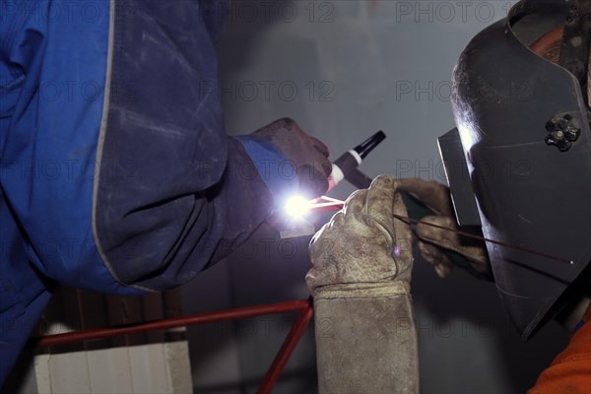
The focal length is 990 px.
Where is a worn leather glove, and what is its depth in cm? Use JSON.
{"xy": [363, 242], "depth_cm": 113.2}
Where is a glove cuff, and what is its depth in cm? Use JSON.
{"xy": [362, 290], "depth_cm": 112.5}
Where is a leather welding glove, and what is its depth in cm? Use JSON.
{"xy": [443, 235], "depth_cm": 129.9}
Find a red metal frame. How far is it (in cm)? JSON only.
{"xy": [206, 319], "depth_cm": 129.8}
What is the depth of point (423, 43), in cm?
164.5
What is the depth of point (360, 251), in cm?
112.6
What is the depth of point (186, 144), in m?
1.015
